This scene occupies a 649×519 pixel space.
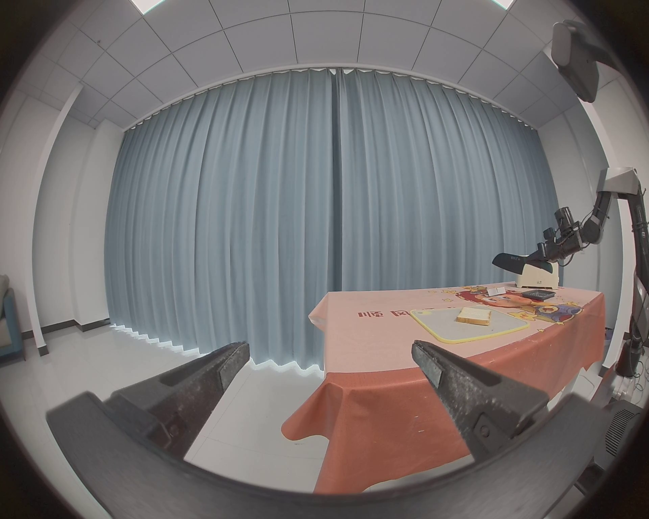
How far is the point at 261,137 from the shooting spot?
1252mm

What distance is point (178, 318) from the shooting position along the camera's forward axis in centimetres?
130.0

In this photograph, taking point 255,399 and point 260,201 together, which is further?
point 260,201

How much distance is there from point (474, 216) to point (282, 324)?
183.3cm

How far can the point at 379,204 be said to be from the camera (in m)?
1.257

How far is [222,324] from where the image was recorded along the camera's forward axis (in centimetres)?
130.7

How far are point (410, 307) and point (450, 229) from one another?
1.112m

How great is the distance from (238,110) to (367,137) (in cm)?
127.9

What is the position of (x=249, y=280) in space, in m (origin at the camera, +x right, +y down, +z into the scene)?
(-0.554, 0.178, 1.276)

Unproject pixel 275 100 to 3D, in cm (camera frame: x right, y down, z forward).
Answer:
(-44.2, -147.6, 127.7)

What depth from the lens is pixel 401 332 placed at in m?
0.319

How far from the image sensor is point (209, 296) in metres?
1.285

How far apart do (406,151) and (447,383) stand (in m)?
1.629

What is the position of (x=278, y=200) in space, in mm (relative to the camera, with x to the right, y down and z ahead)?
(-329, -421, 1255)

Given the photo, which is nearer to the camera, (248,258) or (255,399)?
(255,399)

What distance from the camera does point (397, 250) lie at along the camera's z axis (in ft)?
3.990

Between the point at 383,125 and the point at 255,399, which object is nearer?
the point at 255,399

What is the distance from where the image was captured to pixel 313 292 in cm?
125.5

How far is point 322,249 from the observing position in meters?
1.242

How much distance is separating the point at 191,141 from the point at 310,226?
5.040ft

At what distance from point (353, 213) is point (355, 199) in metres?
0.120
